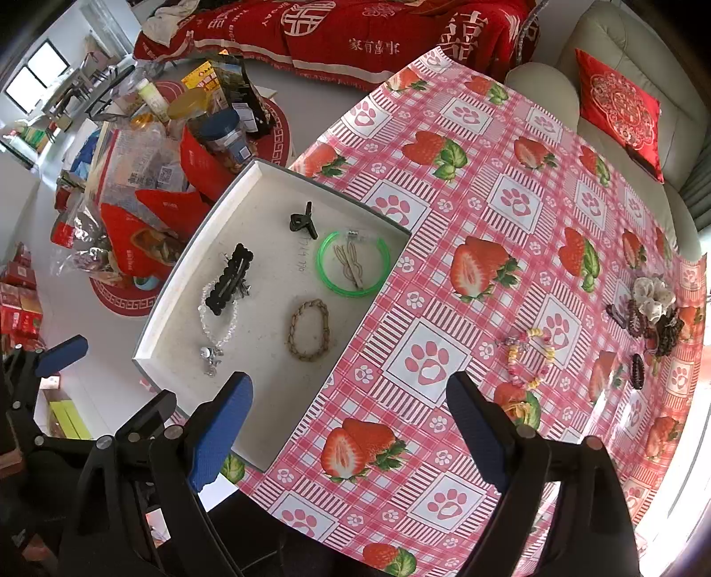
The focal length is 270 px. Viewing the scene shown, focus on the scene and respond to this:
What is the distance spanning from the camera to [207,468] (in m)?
0.066

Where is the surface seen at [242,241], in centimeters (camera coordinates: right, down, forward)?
(-12.6, -7.3, 30.1)

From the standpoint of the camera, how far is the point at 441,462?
252mm

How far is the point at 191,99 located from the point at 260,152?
0.240 m

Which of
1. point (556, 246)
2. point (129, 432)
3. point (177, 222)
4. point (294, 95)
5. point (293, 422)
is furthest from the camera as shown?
point (294, 95)

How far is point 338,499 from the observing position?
25.3 cm

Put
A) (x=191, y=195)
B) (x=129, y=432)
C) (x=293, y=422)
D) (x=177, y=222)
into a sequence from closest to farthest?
(x=129, y=432), (x=293, y=422), (x=191, y=195), (x=177, y=222)

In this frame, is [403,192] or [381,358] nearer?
[381,358]

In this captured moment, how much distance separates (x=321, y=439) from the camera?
0.268m

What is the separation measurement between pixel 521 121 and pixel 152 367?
0.690 metres

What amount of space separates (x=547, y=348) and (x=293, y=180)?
0.361 meters

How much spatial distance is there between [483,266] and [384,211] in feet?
0.441

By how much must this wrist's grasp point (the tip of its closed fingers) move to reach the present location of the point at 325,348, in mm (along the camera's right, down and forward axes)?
(-24, 10, 149)

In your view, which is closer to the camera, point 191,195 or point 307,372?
point 307,372

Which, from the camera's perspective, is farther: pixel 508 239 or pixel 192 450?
pixel 508 239

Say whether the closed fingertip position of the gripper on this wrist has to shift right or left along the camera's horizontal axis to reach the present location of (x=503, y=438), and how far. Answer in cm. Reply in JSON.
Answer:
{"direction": "right", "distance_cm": 4.5}

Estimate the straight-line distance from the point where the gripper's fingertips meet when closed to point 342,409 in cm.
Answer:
16.2

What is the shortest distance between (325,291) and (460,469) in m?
0.253

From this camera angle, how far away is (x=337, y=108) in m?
0.980

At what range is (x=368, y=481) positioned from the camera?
25.6 centimetres

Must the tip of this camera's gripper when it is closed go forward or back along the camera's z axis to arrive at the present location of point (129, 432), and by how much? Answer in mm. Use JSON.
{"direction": "back", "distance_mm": 36}

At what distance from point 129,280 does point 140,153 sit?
0.325 meters

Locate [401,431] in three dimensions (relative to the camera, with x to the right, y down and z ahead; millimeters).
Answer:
(56, 135, 263)

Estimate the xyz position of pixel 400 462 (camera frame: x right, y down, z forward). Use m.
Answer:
(0.055, 0.172, 0.257)

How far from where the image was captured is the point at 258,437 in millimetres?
264

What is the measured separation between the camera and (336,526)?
0.244 metres

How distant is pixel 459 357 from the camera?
27.3 centimetres
